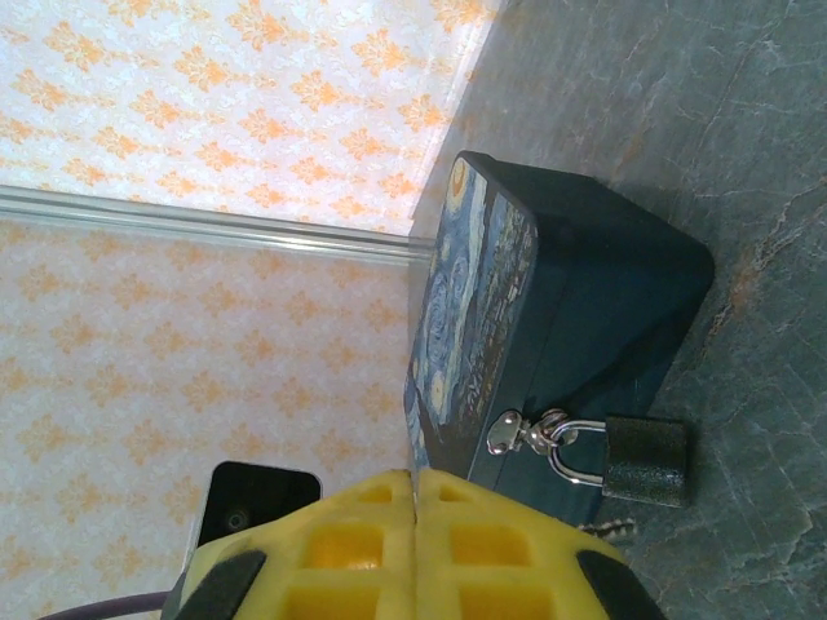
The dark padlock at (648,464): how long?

Approx. 50 millimetres.

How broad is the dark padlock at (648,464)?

Approx. 31 millimetres.

